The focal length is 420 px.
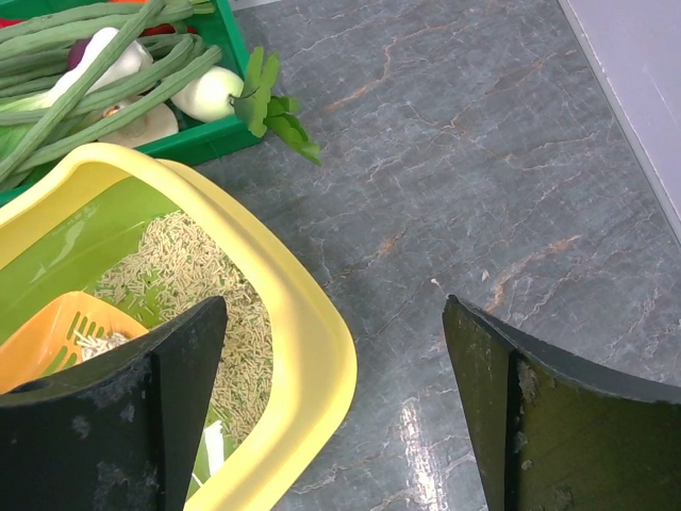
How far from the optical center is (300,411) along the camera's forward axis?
0.237m

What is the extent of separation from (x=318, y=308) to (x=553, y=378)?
0.218 meters

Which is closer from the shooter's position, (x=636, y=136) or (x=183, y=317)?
(x=183, y=317)

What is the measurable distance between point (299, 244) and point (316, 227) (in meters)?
0.024

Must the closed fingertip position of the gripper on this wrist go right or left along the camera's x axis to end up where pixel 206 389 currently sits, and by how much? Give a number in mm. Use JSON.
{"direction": "left", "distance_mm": 38}

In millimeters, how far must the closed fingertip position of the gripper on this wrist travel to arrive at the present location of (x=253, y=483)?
157

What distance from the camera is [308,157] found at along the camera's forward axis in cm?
36.6

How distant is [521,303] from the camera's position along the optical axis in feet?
1.252

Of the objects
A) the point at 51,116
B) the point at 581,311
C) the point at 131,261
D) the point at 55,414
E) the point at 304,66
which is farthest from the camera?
the point at 304,66

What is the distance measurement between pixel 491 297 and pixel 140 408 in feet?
1.150

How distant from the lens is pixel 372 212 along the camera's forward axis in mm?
414

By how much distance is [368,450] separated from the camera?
0.351m

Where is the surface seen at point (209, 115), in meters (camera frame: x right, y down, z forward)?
(-0.121, -0.132, 0.388)

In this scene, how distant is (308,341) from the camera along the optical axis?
0.249 metres

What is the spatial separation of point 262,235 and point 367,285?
5.48 inches

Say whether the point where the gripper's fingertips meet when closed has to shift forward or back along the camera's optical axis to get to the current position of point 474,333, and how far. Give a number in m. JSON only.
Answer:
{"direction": "back", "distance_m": 0.029}

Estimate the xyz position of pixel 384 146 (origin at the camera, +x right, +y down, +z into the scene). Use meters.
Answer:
(0.048, -0.115, 0.435)

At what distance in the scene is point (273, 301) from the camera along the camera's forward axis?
0.810 ft

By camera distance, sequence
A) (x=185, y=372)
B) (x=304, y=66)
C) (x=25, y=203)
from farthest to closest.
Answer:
(x=304, y=66) → (x=25, y=203) → (x=185, y=372)

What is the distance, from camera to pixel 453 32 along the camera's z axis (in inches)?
18.70

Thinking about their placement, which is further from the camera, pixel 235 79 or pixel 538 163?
pixel 538 163

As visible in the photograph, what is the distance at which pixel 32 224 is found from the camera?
303 mm

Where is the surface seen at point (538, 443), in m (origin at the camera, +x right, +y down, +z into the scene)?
(0.040, 0.037, 0.082)

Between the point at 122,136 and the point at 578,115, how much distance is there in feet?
1.509

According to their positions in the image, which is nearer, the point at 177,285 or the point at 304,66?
the point at 177,285

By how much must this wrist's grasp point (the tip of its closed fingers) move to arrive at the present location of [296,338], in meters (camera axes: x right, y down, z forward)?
(-0.022, 0.028, 0.086)

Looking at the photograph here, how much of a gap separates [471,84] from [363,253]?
228 mm
